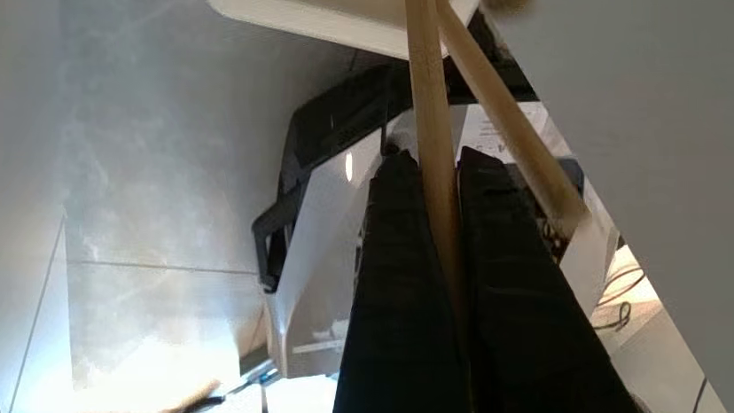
**How much farther away does the point at (193, 194) sit than the point at (401, 123)?
(a) 33.1 centimeters
(b) 21.2 centimeters**
a

**How far does the camera sit from the point at (128, 323)?
(a) 121.2 centimeters
(b) 59.6 centimeters**
a

**Can you tell me whether the point at (244, 190) or the point at (0, 63) is closer to the camera?
(a) the point at (244, 190)
(b) the point at (0, 63)**
b

**What's the as-the-crow-flies distance from the point at (128, 323) to the point at (209, 230)?
(a) 15.3 centimeters
(b) 3.3 centimeters
(c) 7.1 centimeters
(d) 32.9 centimeters**
d

**What is the distance between the camera and the point at (301, 189)?
(a) 72.3 centimeters
(b) 45.2 centimeters**
a

**What's the camera depth reading for the point at (209, 230)?
(a) 214.2 centimeters
(b) 105.0 centimeters**
b

